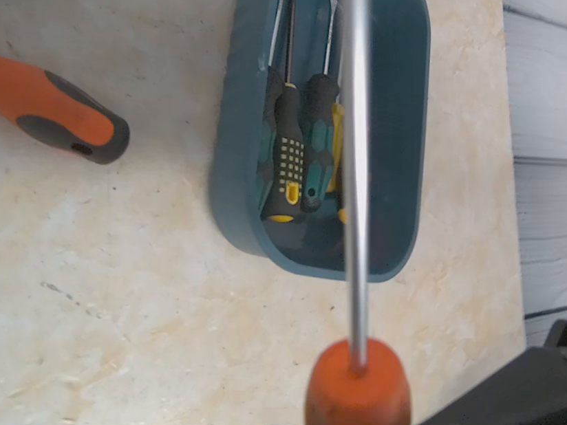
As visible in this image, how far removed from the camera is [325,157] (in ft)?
1.119

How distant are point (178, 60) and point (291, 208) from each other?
4.57 inches

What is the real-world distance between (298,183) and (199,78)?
9.4 centimetres

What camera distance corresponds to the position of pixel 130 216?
0.929 feet

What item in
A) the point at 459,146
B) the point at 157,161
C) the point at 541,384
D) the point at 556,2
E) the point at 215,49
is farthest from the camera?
the point at 556,2

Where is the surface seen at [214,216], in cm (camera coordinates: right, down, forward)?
(-4.3, 0.2, 31.6)

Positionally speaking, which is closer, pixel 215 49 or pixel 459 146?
pixel 215 49

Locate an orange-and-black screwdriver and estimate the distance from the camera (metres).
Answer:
(3, 83), 0.223 metres

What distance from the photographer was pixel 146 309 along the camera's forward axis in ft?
0.954

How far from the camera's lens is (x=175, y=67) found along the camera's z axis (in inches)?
11.77

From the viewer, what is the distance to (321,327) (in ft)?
1.249

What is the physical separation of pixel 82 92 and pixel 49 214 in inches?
2.43

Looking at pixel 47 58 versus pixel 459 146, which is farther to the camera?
pixel 459 146

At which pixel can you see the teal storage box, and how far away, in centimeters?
(417, 25), 37.2 centimeters

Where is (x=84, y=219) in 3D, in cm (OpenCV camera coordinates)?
(-10.4, 0.2, 26.8)

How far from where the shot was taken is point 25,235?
0.251 meters

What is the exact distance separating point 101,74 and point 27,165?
0.198 feet

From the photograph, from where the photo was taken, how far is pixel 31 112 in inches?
8.99

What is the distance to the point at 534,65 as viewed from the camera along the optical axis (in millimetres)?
624
